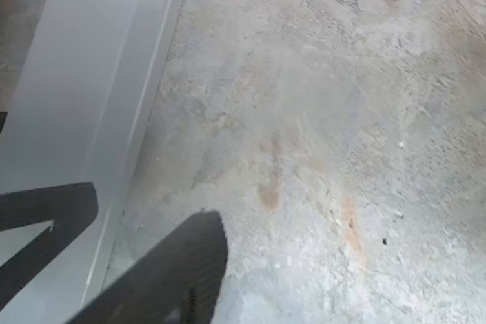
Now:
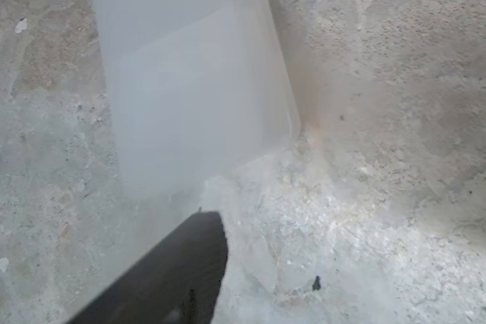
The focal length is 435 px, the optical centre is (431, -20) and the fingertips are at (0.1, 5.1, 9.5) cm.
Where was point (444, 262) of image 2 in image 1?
out of view
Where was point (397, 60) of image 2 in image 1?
[440, 182]
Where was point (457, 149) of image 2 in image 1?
out of view
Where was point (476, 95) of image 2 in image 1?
out of view
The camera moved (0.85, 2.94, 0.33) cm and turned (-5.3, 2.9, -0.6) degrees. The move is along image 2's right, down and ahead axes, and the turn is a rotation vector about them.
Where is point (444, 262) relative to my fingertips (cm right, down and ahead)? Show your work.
Same point in image 1: out of view, so can't triangulate
Estimated depth ≈ 16.1 cm
Right of the camera ≈ 0.5 cm
Down from the camera ≈ 9.7 cm
From the fingertips = (right, down, depth) − fingertips = (0.5, 9.7, 16.1) − (0.1, 5.1, 9.5) = (0.4, 4.6, 6.6) cm
Between the fingers? no
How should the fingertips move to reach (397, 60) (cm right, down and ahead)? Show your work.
Same point in image 1: (440, 182)
Lens distortion: small, but non-square pixels can throw off triangulation
Estimated depth ≈ 17.8 cm
Right of the camera ≈ -1.4 cm
Down from the camera ≈ 3.1 cm
From the fingertips = (right, down, depth) − fingertips = (-1.4, 3.1, 17.8) − (0.1, 5.1, 9.5) = (-1.5, -2.0, 8.3) cm
Between the fingers? no
